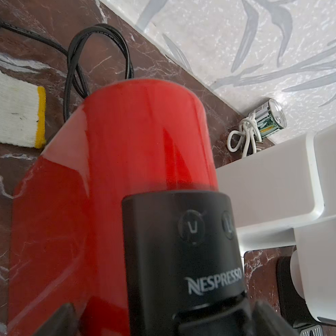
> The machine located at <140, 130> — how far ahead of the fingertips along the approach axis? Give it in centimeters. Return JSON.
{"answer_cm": 2.8}
